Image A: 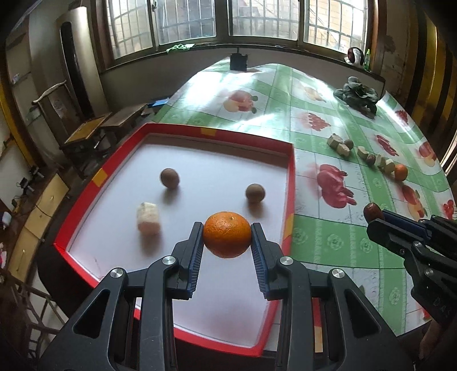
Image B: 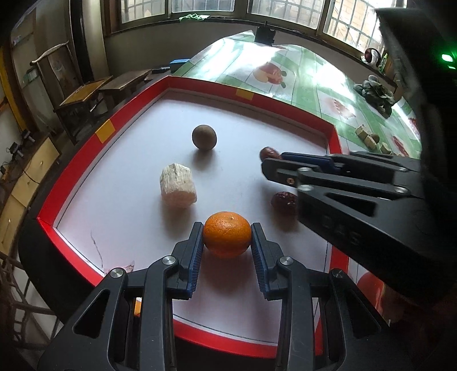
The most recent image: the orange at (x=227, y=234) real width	31 mm
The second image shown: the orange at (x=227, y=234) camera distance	103 mm
